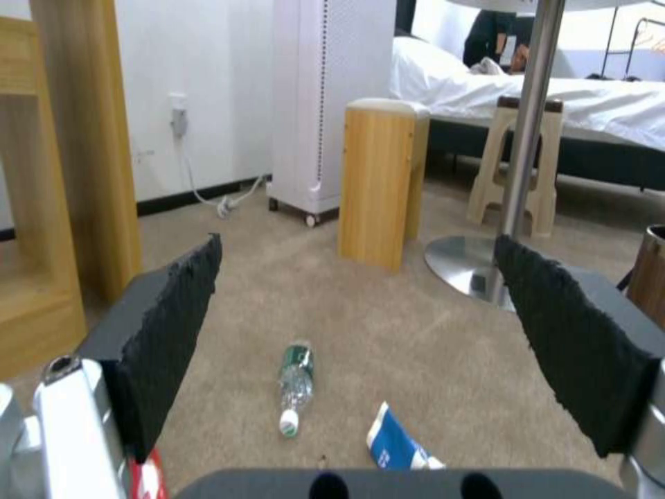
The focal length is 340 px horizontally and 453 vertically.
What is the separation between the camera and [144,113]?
4.659 ft

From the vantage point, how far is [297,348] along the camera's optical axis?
2.339ft

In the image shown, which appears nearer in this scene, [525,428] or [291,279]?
[525,428]

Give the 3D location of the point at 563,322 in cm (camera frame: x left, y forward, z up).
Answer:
(-6.3, 9.1, -1.6)

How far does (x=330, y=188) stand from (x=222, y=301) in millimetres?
691

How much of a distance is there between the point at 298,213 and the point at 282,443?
113.0 centimetres

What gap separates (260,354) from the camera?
79.0 centimetres

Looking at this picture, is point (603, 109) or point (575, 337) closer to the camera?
point (575, 337)

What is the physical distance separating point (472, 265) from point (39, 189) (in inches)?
49.45

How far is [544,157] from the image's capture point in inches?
59.64

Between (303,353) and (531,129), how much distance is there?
0.893 metres

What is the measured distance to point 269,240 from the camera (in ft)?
4.439

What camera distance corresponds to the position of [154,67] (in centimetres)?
142.0

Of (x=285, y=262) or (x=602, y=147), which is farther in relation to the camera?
(x=602, y=147)

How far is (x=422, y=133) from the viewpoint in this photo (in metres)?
1.224

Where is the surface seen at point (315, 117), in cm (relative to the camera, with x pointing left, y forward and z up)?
(7.1, 136.2, 38.6)

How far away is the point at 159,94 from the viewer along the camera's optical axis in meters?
1.459

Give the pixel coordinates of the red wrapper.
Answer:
(148, 479)
